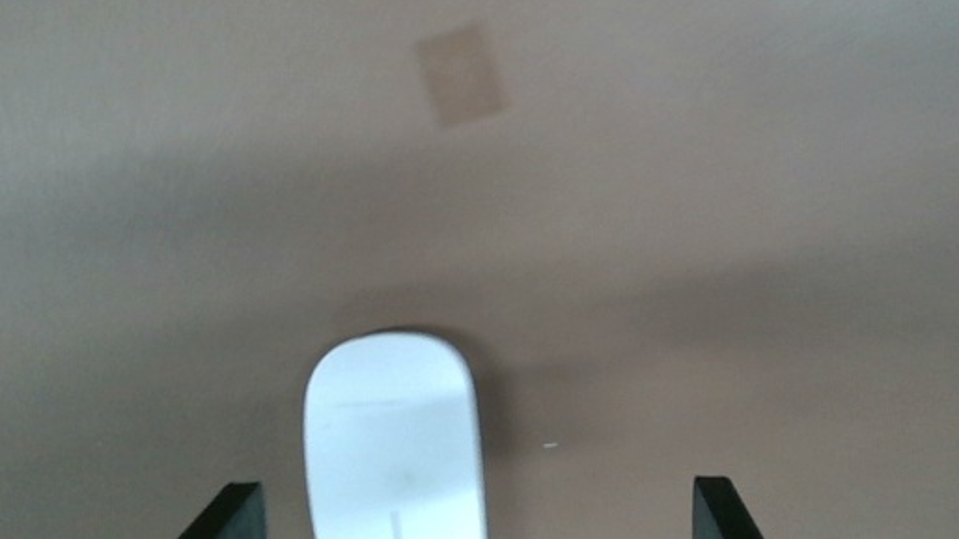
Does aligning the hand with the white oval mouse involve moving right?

No.

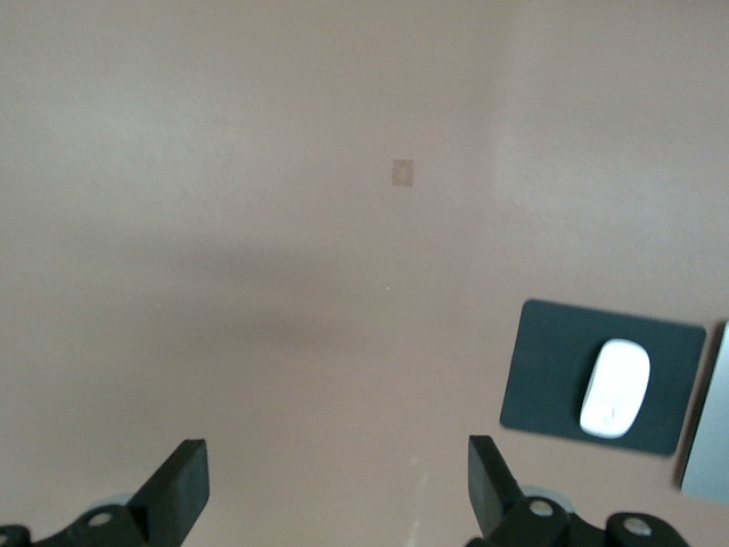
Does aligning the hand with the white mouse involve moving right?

Yes.

